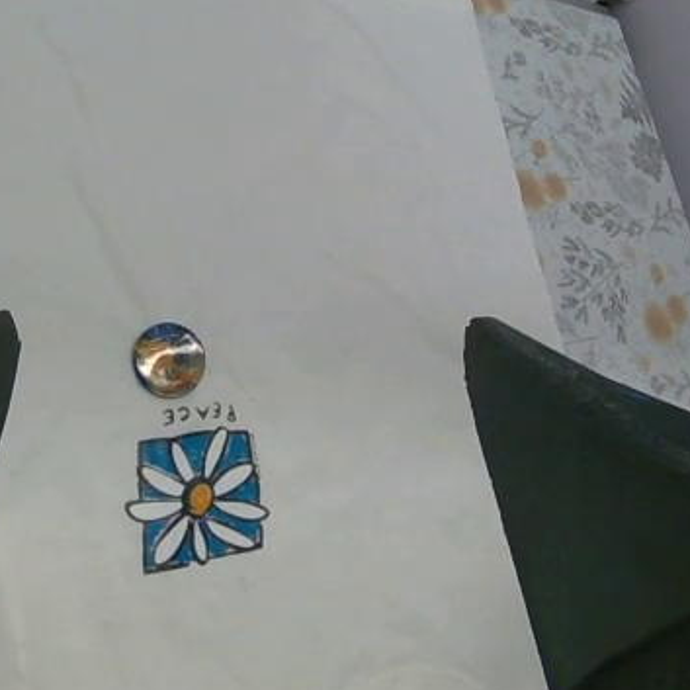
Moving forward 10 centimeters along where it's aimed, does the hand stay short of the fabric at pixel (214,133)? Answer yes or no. Yes
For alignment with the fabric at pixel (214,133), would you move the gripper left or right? left
